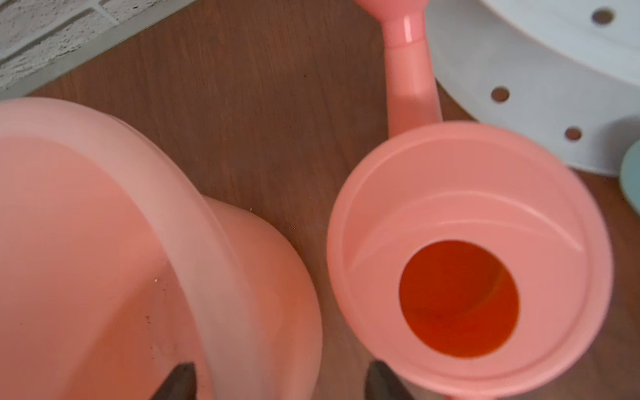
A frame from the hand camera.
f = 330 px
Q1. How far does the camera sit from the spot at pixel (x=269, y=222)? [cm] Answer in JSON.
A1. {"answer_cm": 27.0}

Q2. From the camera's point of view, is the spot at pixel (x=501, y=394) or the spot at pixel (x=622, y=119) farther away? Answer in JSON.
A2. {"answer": "spot at pixel (x=622, y=119)"}

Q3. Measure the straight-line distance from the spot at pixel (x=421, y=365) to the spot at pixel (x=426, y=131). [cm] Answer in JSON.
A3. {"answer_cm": 8.6}

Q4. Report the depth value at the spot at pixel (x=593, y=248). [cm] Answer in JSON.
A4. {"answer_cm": 12.1}

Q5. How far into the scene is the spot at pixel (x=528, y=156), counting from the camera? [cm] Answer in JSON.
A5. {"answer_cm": 12.7}

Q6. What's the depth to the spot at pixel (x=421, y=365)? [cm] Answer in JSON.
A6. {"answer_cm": 13.5}

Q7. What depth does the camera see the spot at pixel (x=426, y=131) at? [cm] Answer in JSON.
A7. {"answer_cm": 13.5}

